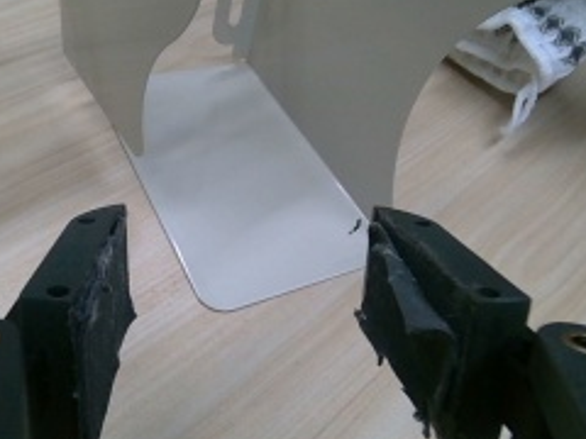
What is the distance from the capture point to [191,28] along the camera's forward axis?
301mm

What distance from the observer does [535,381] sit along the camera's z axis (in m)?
0.073

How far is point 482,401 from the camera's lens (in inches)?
3.15

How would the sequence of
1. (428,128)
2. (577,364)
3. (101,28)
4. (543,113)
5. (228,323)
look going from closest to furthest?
(577,364), (228,323), (101,28), (428,128), (543,113)

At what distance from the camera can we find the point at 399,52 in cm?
20.9

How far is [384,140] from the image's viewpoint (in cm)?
22.4

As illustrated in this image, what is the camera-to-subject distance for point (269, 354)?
0.589ft

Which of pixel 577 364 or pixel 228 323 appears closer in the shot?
pixel 577 364

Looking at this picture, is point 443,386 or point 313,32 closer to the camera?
point 443,386

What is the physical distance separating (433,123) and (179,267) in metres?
0.166

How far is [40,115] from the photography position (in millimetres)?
225

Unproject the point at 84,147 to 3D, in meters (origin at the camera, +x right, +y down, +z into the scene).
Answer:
(-0.091, -0.031, 0.220)

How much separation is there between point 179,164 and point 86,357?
0.531 feet

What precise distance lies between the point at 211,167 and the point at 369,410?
0.118 meters

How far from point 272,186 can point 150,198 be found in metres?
0.054

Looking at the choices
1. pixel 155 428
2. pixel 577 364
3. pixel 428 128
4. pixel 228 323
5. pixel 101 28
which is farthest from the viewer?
pixel 428 128

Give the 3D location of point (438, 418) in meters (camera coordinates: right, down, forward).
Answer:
(0.021, 0.029, 0.082)

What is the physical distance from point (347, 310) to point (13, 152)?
150mm

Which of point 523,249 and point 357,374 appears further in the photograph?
point 523,249

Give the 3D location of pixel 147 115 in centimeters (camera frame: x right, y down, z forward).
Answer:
(-6.9, -4.9, 24.3)

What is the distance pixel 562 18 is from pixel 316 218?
0.174 meters

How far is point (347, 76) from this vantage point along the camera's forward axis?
0.760 feet

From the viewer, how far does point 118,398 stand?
6.13 inches
